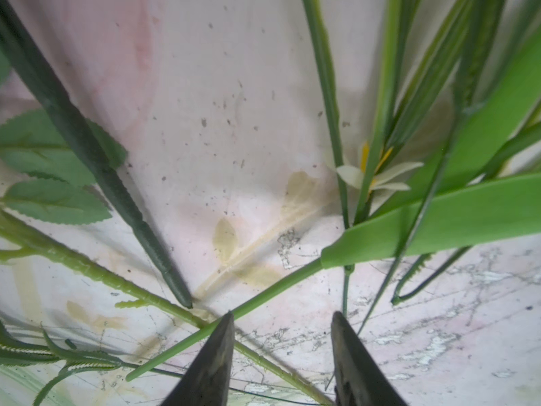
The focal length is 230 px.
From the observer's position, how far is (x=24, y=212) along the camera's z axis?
98mm

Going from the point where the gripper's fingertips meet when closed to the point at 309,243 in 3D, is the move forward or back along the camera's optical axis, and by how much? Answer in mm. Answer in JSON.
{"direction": "forward", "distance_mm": 18}

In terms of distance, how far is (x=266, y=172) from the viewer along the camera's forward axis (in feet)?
0.32

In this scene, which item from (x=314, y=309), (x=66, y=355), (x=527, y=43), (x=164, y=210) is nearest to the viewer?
(x=527, y=43)

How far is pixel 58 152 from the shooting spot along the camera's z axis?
0.10 meters

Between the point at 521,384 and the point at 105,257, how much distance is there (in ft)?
0.95

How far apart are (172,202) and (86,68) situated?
56 millimetres

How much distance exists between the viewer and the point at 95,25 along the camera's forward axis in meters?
0.08

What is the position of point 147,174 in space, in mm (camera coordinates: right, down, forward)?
(-54, -12, 103)

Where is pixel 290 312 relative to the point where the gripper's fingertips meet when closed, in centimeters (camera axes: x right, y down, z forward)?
(0.7, 1.4, 4.3)

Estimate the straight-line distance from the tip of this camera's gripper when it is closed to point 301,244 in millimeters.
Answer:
35

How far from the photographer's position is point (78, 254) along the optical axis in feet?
0.37

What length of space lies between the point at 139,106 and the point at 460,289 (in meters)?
0.18

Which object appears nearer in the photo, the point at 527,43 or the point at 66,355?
the point at 527,43

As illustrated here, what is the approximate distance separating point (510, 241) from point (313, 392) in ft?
0.53

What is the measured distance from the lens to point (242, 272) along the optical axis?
12.6cm

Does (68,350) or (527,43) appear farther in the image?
(68,350)

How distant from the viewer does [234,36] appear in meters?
0.08

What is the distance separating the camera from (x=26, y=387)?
0.20 meters

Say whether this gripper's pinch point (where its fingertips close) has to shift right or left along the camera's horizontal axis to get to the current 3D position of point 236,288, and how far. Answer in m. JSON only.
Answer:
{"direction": "left", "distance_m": 0.025}

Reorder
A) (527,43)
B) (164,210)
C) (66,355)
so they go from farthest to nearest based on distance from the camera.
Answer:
(66,355) → (164,210) → (527,43)

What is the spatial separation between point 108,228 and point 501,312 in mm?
222

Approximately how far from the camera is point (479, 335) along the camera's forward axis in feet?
0.45

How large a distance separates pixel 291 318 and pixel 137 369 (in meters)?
0.12

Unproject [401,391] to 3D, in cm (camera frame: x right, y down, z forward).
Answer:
(10.2, 13.6, 17.3)

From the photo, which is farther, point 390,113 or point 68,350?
point 68,350

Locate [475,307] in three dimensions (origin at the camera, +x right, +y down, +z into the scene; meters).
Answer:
(0.119, 0.057, 0.127)
